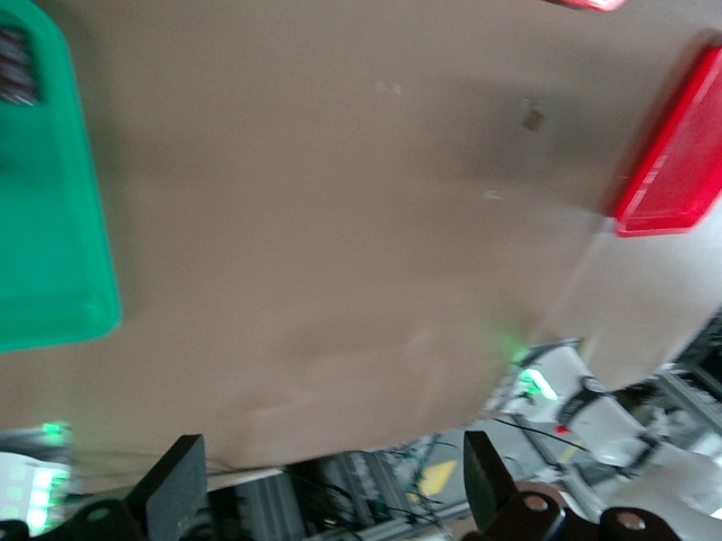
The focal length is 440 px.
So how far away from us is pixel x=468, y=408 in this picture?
About 41.4 inches.
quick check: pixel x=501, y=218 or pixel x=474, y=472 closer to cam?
Pixel x=474, y=472 is closest.
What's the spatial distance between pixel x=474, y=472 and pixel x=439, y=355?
Looks like 29.1 inches.
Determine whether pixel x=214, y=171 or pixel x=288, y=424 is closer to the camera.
I'd say pixel x=214, y=171.
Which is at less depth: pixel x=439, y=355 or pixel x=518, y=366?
I'd say pixel x=439, y=355.
